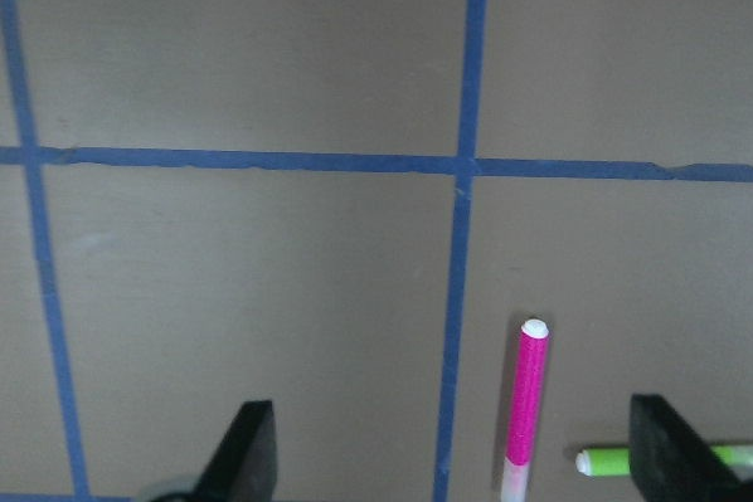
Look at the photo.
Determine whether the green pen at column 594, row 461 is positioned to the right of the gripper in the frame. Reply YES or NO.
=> YES
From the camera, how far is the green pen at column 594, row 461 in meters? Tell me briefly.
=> 0.359 meters or so.
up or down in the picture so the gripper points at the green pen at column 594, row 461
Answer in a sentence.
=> I'd say down.
